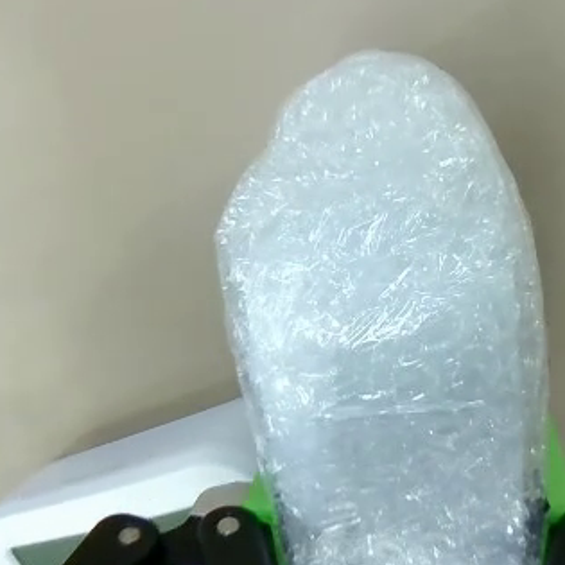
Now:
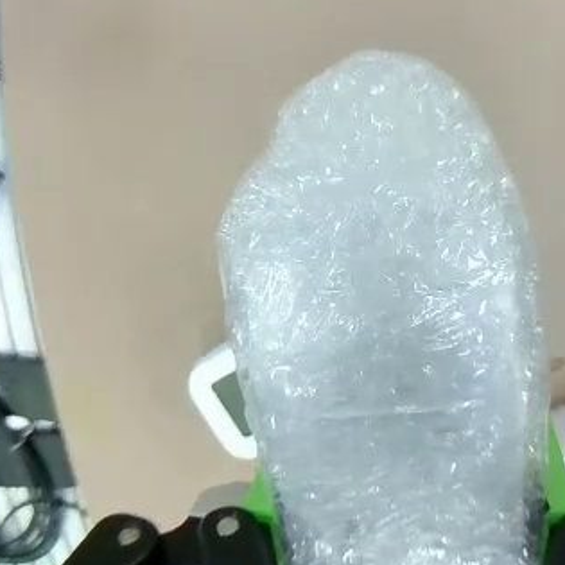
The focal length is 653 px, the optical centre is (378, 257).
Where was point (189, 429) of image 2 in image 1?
hidden
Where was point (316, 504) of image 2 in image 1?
moved
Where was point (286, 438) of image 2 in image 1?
moved
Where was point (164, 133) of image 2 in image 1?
out of view
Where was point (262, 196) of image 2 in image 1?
moved
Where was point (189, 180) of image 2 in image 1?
[0, 200]
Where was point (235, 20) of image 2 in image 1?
out of view
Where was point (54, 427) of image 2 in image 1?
out of view
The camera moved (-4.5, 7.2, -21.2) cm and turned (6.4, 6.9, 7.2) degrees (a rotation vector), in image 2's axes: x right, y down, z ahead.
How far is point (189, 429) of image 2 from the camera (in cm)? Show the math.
In image 1: hidden, so can't triangulate
Estimated depth ≈ 43.2 cm
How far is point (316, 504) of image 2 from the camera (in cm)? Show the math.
In image 1: it moved, so can't triangulate
Estimated depth ≈ 11.2 cm
